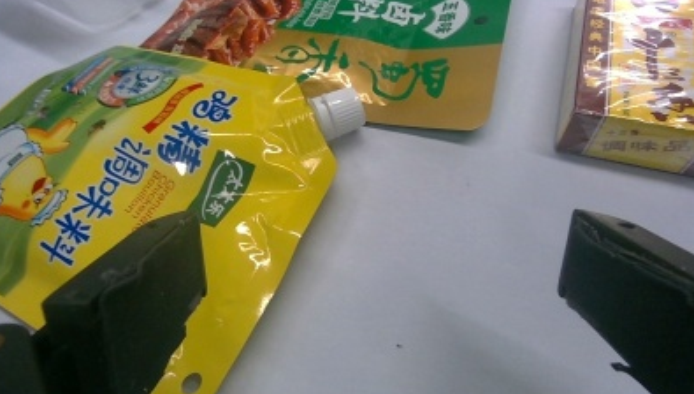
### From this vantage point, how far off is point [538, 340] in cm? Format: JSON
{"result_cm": 12.9}

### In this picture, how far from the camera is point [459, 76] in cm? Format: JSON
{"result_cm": 19.4}

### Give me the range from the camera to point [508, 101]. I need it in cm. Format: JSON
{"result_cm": 19.0}

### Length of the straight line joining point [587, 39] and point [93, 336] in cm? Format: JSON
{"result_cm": 21.2}

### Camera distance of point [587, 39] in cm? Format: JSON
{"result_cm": 17.5}

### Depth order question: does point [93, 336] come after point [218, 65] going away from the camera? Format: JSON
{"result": false}

